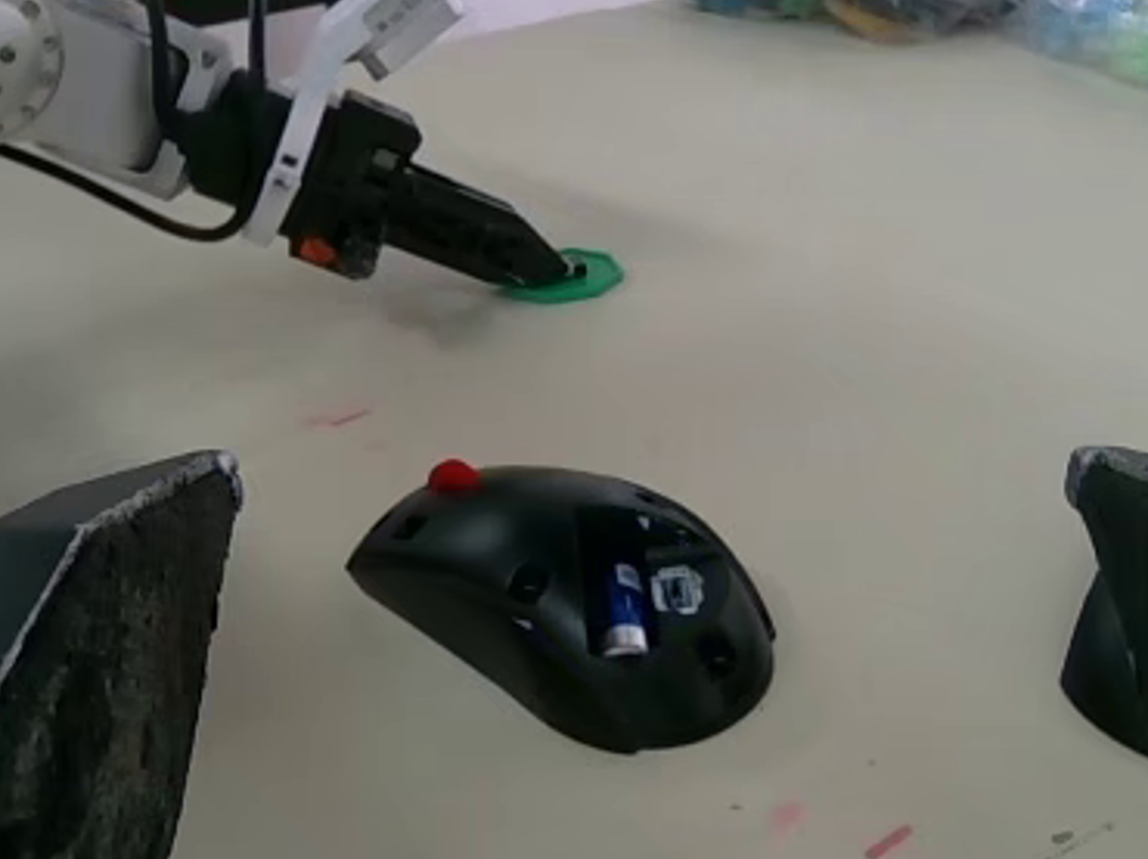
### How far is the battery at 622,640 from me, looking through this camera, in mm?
255

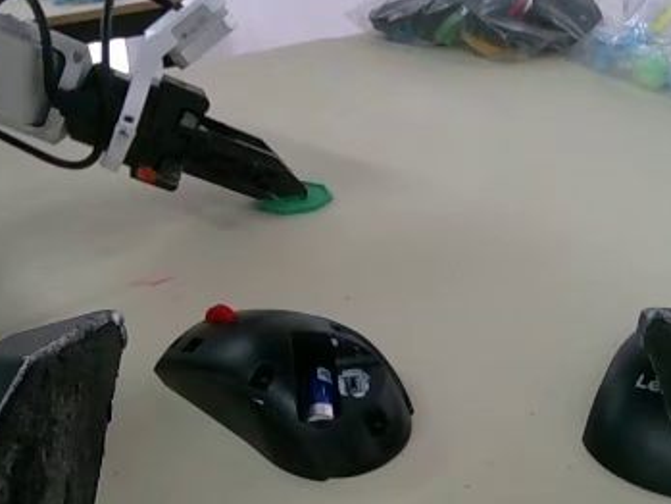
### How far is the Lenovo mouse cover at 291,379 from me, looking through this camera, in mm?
272

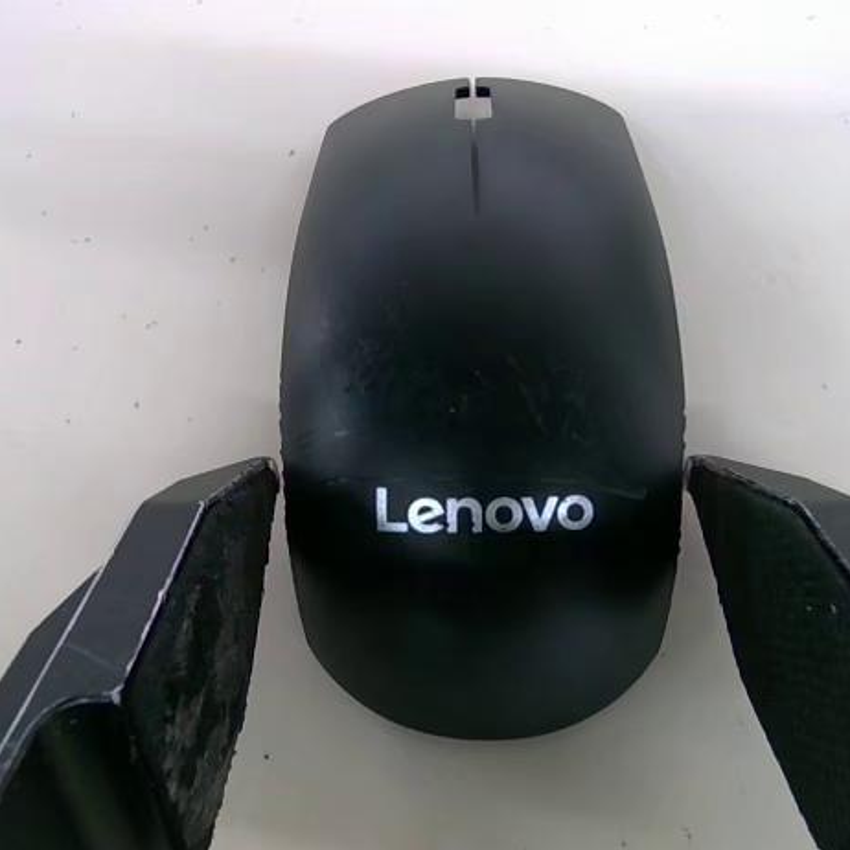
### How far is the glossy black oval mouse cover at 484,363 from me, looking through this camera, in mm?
91

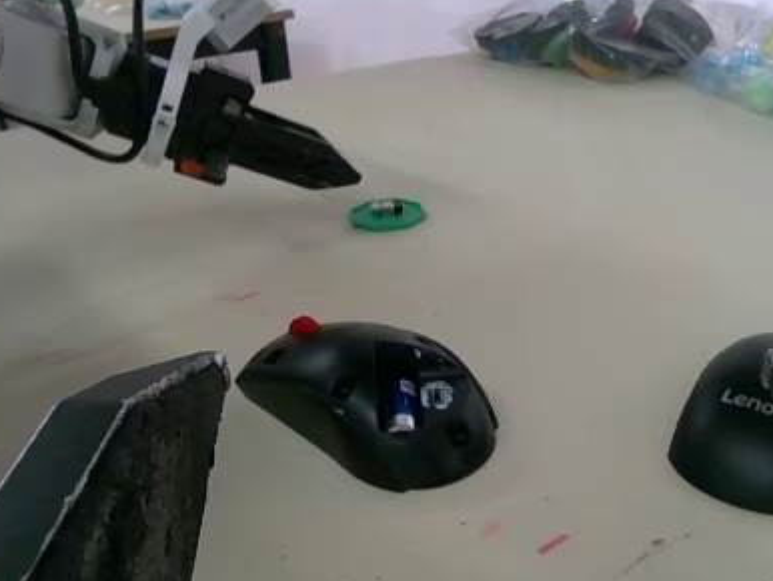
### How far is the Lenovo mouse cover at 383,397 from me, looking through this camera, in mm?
274

